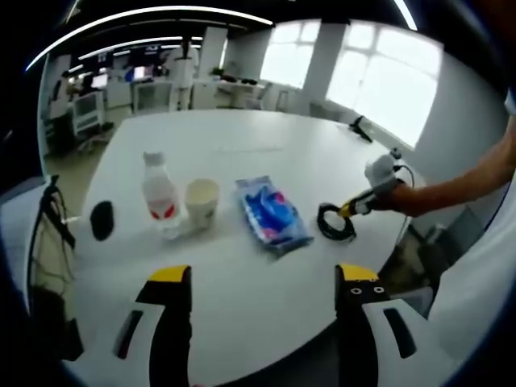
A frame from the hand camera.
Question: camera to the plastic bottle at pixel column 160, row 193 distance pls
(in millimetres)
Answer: 215 mm

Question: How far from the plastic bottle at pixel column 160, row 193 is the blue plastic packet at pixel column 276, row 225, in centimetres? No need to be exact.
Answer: 23 cm

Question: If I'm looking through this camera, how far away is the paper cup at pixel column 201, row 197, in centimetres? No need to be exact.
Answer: 29 cm

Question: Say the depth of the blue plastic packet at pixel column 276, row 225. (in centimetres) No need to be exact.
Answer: 34 cm

